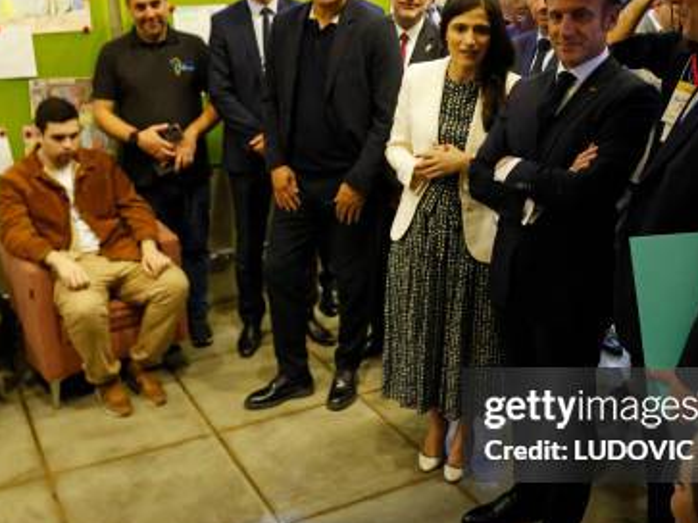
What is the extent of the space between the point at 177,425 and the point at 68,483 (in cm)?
47

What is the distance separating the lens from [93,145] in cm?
376

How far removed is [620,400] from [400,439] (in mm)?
773

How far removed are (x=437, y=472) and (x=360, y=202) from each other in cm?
95

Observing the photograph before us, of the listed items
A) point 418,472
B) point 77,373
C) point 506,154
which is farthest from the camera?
point 77,373

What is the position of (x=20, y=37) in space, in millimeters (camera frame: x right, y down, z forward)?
(-1378, -938, 3499)

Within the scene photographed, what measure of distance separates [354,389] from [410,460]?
0.49m

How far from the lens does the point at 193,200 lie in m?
3.70

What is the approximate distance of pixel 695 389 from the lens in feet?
5.31

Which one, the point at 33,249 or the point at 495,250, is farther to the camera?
the point at 33,249

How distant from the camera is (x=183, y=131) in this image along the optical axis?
356 centimetres

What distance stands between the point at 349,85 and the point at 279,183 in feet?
1.43

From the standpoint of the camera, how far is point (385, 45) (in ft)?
9.27

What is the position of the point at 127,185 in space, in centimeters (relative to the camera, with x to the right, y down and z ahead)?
(-91, -31, 342)

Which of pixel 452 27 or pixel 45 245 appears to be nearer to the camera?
pixel 452 27

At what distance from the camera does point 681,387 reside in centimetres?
164

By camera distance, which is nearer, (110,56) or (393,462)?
(393,462)

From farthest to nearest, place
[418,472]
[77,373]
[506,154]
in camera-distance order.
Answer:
[77,373] > [418,472] > [506,154]

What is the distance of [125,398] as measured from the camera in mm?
3190

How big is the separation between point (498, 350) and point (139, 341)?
151 cm

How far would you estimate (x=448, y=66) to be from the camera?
2411 mm

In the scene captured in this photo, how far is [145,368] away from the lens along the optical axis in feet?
11.0

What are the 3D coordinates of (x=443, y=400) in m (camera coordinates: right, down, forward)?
(0.30, 0.44, 2.57)
